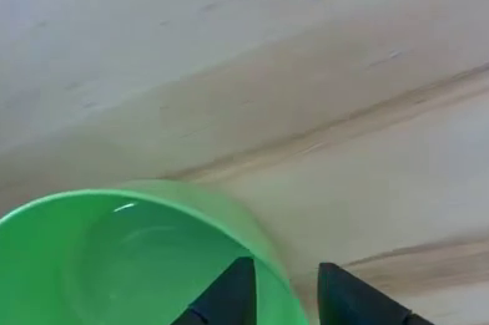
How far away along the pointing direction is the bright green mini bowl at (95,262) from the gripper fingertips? approximately 50 mm
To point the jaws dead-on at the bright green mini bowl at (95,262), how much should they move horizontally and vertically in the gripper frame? left by 75 mm, then down by 22 mm
